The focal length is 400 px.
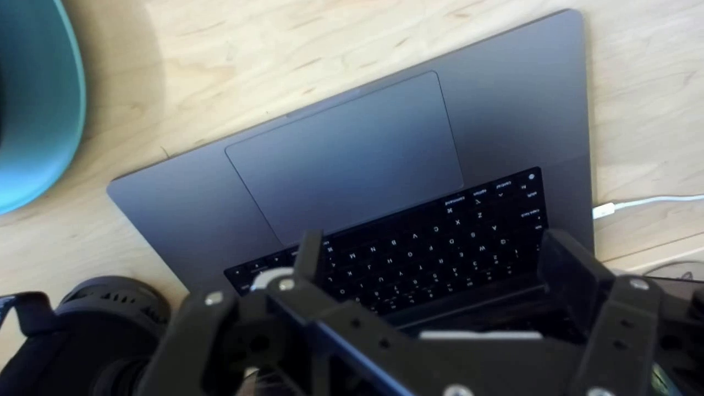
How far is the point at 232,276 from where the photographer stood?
1.178 feet

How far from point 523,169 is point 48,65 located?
34.1 cm

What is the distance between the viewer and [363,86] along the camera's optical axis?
0.29m

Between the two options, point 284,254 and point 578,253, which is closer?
point 578,253

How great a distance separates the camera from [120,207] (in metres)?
0.32

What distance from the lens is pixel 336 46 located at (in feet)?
0.91

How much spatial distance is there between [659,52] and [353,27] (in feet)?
0.74

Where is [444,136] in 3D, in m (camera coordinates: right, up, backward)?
(0.068, 0.048, -0.307)

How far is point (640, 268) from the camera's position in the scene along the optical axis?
393 mm

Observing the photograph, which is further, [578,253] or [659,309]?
[578,253]

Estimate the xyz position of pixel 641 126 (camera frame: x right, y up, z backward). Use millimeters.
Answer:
(233, 60, -329)

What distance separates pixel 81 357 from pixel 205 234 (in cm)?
11.8

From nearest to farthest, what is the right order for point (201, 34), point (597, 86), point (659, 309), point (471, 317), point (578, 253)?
point (659, 309) → point (578, 253) → point (201, 34) → point (597, 86) → point (471, 317)

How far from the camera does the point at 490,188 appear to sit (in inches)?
13.13

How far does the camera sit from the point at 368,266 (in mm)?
366

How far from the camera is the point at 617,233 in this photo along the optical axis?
38.8 cm

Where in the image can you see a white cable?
(604,210)

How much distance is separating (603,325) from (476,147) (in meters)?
0.23
